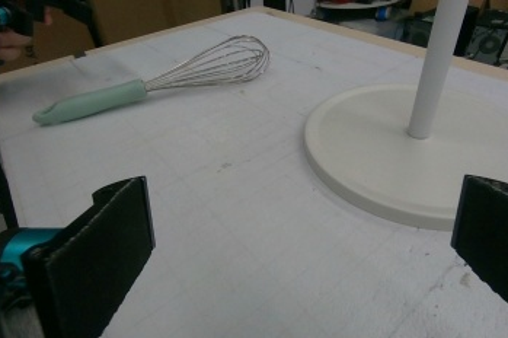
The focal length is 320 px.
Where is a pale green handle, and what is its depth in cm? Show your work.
Position in the image: (85, 105)
Edge pixels: (34, 120), (143, 86)
Size in pixels = √((143 − 34)² + (120 − 86)²) = 114 px
Physical size ≈ 12.6 cm
Depth = focal length × physical size ÷ size in pixels = 320 × 12.6 ÷ 114 = 35.4 cm
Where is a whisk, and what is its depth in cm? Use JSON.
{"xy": [235, 61], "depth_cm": 47.1}
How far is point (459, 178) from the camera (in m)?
0.242
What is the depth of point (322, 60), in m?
0.460
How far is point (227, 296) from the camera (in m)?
0.192
